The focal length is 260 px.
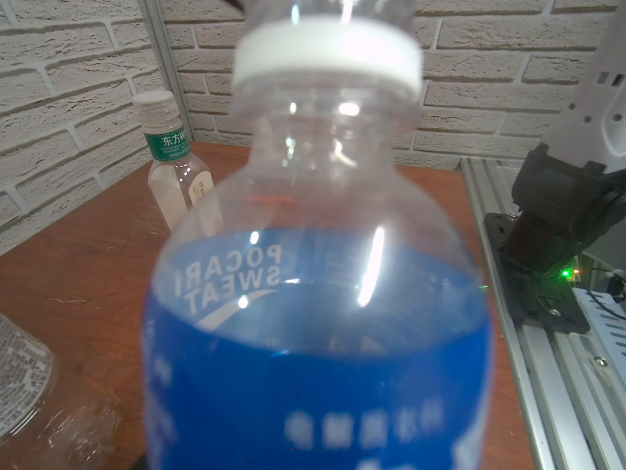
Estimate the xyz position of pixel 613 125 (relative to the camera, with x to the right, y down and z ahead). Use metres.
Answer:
(0.258, -0.088, 0.242)

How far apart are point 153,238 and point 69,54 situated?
387 millimetres

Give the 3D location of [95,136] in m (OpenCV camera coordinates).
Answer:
(-0.469, -0.197, 0.549)

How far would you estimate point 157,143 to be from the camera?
0.889 ft

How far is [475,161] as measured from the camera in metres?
0.595

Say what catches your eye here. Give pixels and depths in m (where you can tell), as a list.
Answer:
- white cap [155,106]: 0.255 m
- green neck band [168,146]
- blue-labelled bottle [317,346]

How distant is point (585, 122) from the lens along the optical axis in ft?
0.828

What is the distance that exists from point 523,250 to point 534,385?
149 millimetres

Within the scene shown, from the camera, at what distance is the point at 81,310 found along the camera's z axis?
0.318 m

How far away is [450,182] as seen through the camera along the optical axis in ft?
1.789

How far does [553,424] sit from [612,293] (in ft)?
0.692

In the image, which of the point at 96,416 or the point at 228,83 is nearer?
the point at 96,416

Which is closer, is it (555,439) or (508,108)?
(555,439)

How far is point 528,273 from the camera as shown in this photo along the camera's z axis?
0.347 m

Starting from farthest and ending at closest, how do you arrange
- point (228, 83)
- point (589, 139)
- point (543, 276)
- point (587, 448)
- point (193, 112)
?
point (193, 112) > point (228, 83) > point (543, 276) > point (589, 139) > point (587, 448)

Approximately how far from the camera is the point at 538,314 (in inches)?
12.13

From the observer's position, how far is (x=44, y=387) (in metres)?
0.155

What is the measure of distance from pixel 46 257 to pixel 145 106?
0.328m
